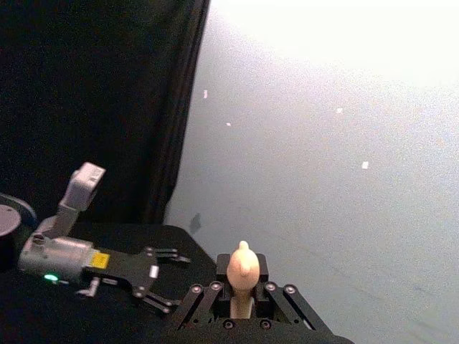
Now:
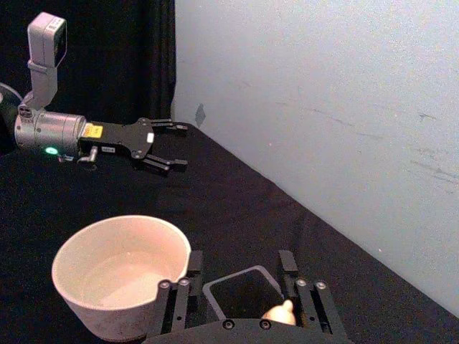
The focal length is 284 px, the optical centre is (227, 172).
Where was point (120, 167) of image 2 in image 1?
hidden
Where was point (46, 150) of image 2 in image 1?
[46, 276]
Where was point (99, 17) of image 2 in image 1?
[117, 124]
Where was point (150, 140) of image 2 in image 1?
[154, 274]
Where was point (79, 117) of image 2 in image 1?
[89, 245]
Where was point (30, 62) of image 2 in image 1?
[62, 203]
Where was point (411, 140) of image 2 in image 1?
[407, 307]
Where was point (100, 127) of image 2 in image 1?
[106, 256]
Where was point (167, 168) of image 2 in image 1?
[167, 309]
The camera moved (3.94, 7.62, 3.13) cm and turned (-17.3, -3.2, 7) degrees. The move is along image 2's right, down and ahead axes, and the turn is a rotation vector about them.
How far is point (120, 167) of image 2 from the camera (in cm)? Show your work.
Match in image 1: hidden, so can't triangulate
Depth by eye ≈ 59.7 cm
